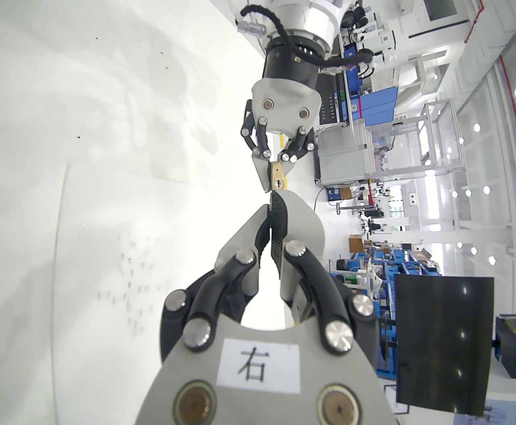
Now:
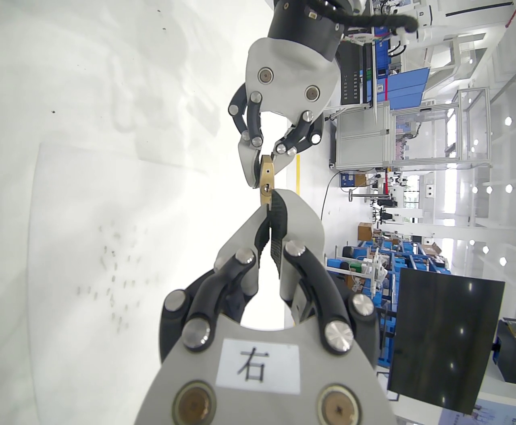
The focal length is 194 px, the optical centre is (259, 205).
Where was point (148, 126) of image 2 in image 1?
[157, 148]
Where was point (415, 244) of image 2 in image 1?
[406, 252]
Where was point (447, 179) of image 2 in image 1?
[427, 186]
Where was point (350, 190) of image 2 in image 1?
[337, 203]
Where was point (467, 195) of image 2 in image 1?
[448, 200]
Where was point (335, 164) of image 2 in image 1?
[320, 179]
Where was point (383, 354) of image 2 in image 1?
[388, 366]
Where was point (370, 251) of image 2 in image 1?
[363, 262]
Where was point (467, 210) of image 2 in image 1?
[450, 214]
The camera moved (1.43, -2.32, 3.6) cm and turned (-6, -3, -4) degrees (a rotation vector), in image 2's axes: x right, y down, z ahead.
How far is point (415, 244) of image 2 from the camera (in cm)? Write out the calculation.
Same point in image 1: (406, 252)
Lens distortion: too large to triangulate
Estimated depth ≈ 536.6 cm
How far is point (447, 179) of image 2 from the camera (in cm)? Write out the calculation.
Same point in image 1: (427, 186)
Lens distortion: too large to triangulate
Estimated depth ≈ 508.3 cm
